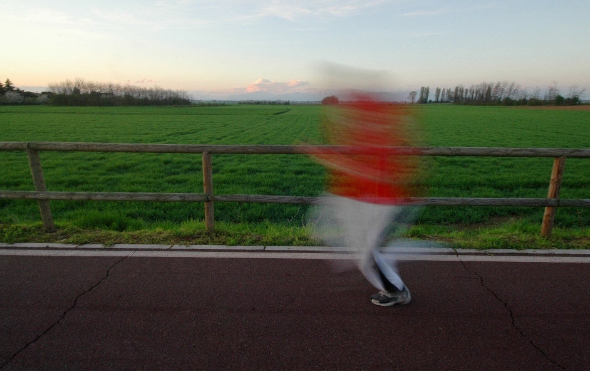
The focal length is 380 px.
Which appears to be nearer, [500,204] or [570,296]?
[570,296]

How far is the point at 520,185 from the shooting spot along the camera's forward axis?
923 centimetres

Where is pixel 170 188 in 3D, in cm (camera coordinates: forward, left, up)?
(863, 285, -6)

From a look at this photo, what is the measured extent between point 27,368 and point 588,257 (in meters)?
5.35

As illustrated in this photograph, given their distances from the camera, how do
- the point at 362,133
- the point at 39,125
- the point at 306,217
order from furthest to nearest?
the point at 39,125 > the point at 306,217 > the point at 362,133

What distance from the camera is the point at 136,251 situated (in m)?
4.35

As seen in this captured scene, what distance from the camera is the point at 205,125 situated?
3375 cm

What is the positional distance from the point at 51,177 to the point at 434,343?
10.3 meters

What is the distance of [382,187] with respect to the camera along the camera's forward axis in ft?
9.08

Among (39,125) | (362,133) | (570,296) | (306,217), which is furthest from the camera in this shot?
(39,125)

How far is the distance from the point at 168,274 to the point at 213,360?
149 cm

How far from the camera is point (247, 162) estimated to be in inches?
495

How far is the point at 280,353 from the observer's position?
2.60 meters

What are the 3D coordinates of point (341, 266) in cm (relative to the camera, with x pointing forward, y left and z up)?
(405, -50, -86)

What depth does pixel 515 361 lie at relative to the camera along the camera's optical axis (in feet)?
8.27

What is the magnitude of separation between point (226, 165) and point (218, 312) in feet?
30.2

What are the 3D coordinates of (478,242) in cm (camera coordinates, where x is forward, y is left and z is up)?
(460, -223, -70)

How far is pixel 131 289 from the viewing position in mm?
3498

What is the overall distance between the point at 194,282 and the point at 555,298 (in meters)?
3.28

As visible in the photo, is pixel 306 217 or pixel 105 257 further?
pixel 306 217

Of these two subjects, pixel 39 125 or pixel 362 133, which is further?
pixel 39 125

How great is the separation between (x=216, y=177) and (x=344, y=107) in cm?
792

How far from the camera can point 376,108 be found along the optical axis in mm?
2465
